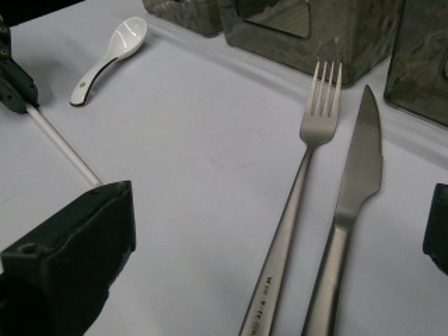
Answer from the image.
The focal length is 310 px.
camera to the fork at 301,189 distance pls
Looks like 172 millimetres.

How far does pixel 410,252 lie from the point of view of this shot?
Its depth is about 136 millimetres.

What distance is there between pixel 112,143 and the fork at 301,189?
I get 150 millimetres.

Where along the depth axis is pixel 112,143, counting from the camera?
241 millimetres.

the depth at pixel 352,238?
Approximately 148 millimetres.

